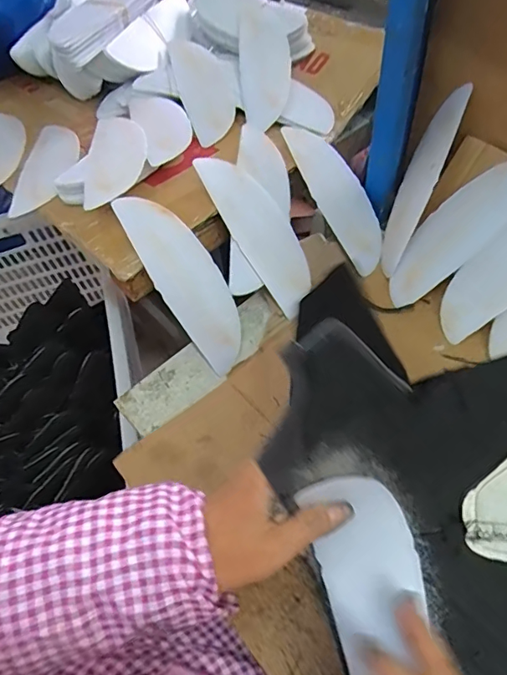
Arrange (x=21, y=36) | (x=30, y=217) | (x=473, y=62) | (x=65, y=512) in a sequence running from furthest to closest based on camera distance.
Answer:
1. (x=30, y=217)
2. (x=21, y=36)
3. (x=473, y=62)
4. (x=65, y=512)

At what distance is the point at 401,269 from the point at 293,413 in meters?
0.331

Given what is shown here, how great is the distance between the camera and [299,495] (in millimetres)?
295

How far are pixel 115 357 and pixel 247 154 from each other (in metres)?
0.323

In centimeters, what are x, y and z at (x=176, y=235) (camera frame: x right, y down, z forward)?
(-7.8, -10.4, 50.7)

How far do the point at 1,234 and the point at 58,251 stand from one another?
0.093 metres

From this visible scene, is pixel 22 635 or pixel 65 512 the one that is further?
pixel 65 512

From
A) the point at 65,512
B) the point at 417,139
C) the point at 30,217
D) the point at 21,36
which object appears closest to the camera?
the point at 65,512

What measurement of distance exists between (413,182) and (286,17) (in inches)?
11.47

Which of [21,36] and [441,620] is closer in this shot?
[441,620]

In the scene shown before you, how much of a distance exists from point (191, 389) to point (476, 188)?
35.7 cm

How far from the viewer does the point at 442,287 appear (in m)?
0.512

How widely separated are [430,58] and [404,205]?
14.3 cm

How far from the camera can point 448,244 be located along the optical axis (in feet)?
1.693

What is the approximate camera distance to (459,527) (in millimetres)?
338

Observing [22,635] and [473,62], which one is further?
[473,62]

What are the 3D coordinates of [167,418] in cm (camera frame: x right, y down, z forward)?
(-8.2, 7.7, 47.9)

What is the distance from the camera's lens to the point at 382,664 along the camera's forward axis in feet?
0.901

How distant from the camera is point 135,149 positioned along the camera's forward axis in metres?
0.559

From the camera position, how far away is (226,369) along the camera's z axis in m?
0.504

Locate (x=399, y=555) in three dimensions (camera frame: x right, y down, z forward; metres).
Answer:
(0.099, 0.148, 0.341)

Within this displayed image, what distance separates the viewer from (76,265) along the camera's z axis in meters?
0.923

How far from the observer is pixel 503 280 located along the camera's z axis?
485mm
